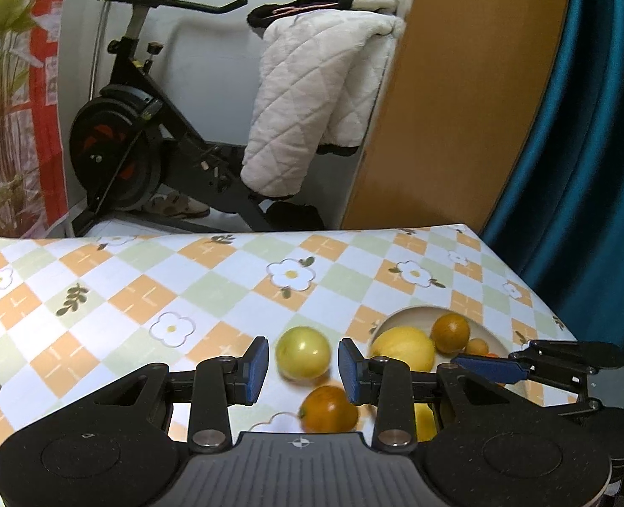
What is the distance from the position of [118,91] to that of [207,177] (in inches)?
17.88

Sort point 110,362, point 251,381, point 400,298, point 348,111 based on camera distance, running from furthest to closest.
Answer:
point 348,111 > point 400,298 > point 110,362 > point 251,381

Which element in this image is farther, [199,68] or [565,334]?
[199,68]

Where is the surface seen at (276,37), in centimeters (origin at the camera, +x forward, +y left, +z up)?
(64.7, 8.2, 53.7)

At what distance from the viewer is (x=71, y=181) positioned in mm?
1025

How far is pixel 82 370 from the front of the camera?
203 mm

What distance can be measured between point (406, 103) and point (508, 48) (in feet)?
0.824

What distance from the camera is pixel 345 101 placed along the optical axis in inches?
27.07

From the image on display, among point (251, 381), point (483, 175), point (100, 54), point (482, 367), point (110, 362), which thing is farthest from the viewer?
point (100, 54)

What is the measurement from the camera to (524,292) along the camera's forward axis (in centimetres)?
46.1

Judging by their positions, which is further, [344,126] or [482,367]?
[344,126]

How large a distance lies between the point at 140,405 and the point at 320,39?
29.08 inches

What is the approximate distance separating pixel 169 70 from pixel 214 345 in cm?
121.5

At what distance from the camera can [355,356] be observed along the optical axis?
0.403 feet

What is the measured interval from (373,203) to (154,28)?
112.0 centimetres

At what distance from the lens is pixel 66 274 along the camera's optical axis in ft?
0.910

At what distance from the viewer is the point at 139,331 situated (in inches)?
10.03

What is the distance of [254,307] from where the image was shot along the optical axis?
31.7cm

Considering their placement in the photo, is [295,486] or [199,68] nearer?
[295,486]

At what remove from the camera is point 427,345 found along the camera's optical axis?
251 millimetres

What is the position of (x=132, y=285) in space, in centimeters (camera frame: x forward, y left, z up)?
(29.5, 19.0, -3.2)

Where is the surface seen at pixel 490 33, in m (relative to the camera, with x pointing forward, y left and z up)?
(0.407, -0.333, 0.412)

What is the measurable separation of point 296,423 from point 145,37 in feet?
4.525
